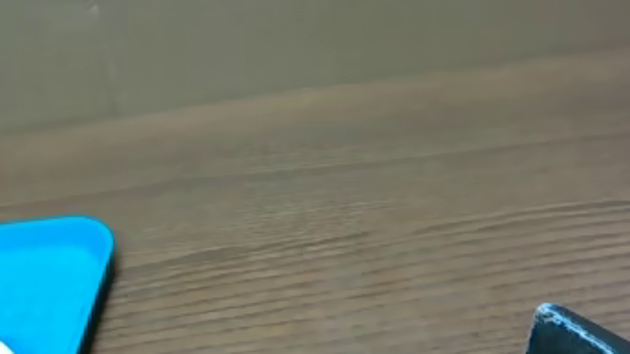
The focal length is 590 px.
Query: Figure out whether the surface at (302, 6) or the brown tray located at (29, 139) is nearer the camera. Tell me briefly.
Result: I can't spot any brown tray.
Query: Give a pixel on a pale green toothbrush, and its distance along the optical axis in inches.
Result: I don't see a pale green toothbrush.
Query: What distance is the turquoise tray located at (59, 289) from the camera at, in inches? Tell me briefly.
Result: The turquoise tray located at (59, 289) sits 15.3 in from the camera.
